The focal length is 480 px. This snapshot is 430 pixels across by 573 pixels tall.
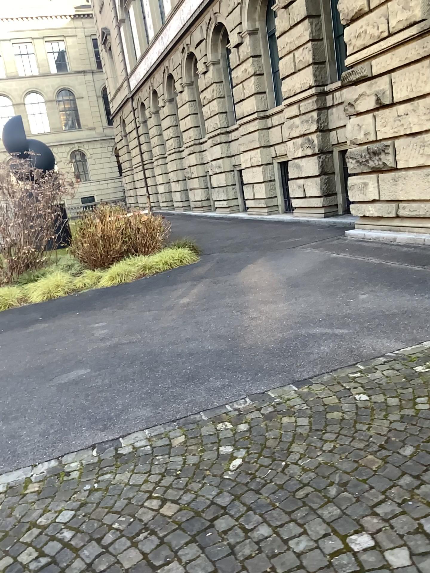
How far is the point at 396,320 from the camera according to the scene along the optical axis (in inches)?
173

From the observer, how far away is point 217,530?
7.17 ft

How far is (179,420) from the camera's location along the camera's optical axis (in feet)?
10.7

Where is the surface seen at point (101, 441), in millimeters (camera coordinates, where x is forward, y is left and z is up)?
(3160, 745, -1058)

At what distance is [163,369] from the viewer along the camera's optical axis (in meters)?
4.23

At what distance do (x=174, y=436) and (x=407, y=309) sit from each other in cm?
273

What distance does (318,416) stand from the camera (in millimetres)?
3000

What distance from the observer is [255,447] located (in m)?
2.78

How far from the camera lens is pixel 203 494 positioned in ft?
8.01

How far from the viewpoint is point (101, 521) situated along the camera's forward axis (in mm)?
2371

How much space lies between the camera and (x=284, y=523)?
2.15 metres

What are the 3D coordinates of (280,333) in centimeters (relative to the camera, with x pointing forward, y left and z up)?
(461, -63, -51)

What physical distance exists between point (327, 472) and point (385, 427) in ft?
1.73

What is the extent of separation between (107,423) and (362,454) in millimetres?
1765

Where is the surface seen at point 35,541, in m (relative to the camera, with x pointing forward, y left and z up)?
(2.30, 0.85, -1.25)

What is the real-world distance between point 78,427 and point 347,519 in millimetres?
2018

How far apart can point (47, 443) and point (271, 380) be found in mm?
1648
